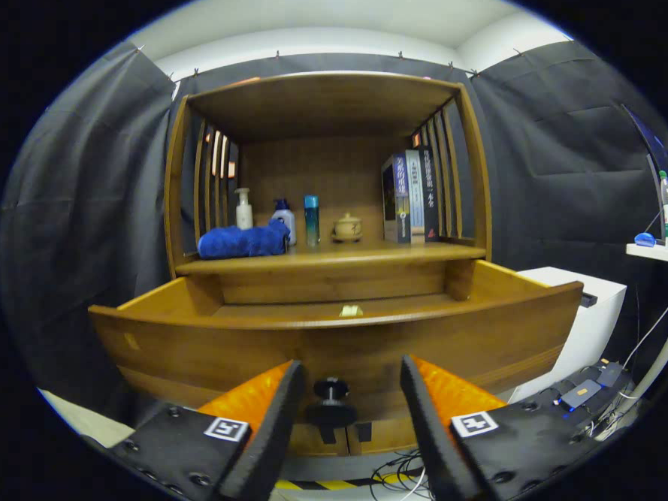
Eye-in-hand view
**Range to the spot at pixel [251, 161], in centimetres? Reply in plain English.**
69.7 cm or so.

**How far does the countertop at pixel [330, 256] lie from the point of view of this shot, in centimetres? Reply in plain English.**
I'd estimate 40.9 cm.

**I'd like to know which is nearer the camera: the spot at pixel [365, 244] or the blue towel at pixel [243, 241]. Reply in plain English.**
The blue towel at pixel [243, 241].

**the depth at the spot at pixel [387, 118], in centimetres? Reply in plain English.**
The camera is 55.8 cm from the spot at pixel [387, 118].

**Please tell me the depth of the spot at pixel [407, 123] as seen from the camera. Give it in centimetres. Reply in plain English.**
It's about 58.5 cm away.

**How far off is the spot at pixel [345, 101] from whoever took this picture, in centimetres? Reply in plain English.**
It's 46.6 cm away.

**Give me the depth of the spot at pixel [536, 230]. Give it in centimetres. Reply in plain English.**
The camera is 97.1 cm from the spot at pixel [536, 230].

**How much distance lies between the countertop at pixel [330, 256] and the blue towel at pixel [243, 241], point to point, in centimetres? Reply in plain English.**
About 16.6 cm.

